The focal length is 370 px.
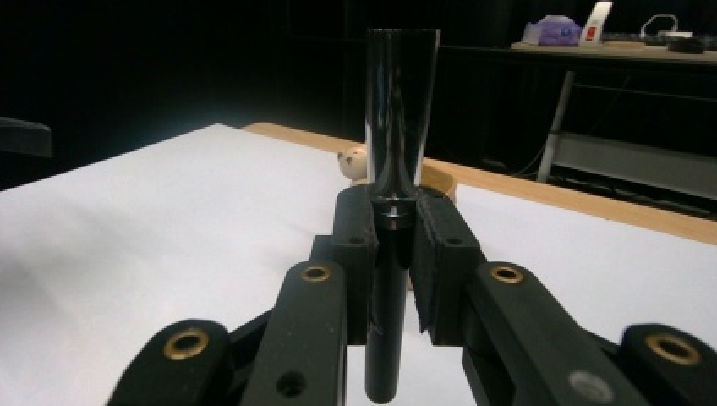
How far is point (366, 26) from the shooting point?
4.871 ft

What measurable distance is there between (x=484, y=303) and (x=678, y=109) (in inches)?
65.93

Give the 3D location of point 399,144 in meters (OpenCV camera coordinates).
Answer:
(0.010, -0.014, 0.086)

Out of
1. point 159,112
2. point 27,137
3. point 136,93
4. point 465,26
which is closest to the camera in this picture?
point 27,137

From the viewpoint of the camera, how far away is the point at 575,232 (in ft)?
1.110

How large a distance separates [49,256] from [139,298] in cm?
12.2

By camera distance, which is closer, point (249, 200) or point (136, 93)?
point (249, 200)

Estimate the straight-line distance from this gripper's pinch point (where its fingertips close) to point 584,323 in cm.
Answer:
20.9

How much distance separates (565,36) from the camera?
1.061 m

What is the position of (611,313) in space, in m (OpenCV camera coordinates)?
(0.176, 0.076, 0.252)

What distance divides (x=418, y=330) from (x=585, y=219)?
0.748 ft

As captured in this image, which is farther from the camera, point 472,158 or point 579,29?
point 472,158

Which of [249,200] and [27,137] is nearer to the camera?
[27,137]

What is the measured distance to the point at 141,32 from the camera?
100.4cm

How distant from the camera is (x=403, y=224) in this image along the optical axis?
0.307 ft

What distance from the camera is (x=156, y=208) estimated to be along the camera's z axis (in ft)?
1.304

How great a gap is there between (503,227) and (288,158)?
29.9cm

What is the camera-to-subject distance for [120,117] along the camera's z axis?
986mm

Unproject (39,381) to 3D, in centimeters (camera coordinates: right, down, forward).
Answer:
(-19.0, 10.6, 21.9)

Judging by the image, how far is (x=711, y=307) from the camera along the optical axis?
0.254 metres

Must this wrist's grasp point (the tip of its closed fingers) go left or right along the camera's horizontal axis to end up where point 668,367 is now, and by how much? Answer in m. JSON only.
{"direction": "right", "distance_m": 0.035}

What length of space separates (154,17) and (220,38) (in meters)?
0.225

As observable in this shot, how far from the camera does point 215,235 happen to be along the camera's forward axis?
35.1 cm

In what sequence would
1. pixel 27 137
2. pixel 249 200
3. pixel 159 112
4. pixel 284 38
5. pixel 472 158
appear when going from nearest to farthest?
pixel 27 137 → pixel 249 200 → pixel 159 112 → pixel 284 38 → pixel 472 158

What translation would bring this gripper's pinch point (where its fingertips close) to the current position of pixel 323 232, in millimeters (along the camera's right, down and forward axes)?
(-41, 19, 240)

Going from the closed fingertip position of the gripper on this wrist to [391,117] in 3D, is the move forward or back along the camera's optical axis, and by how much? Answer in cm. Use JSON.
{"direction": "back", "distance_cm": 2.8}

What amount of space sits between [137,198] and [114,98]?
726mm
